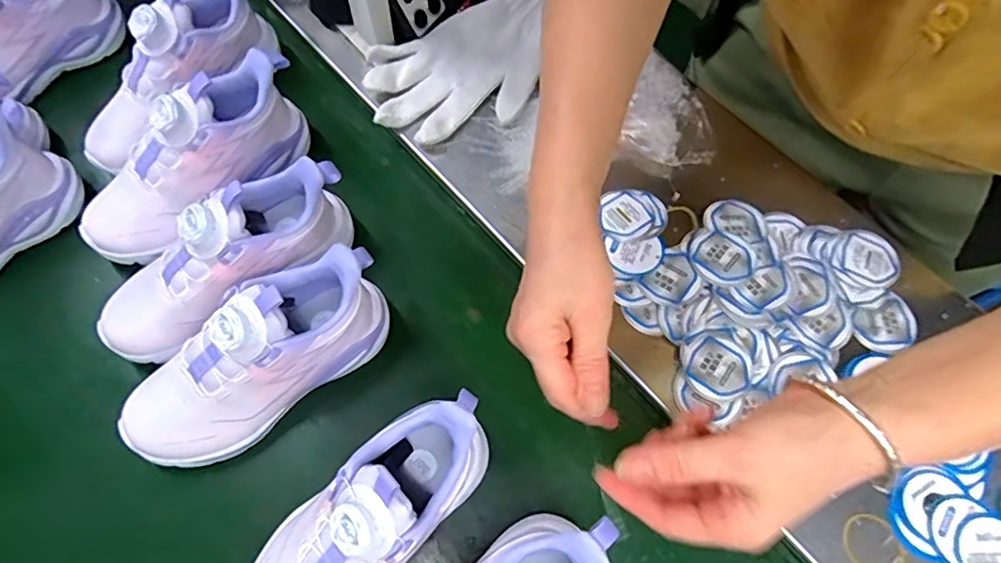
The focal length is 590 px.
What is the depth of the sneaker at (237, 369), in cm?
42.1
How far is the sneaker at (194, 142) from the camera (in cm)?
49.7
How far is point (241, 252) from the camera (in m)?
0.415
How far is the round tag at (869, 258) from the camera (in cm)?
45.8
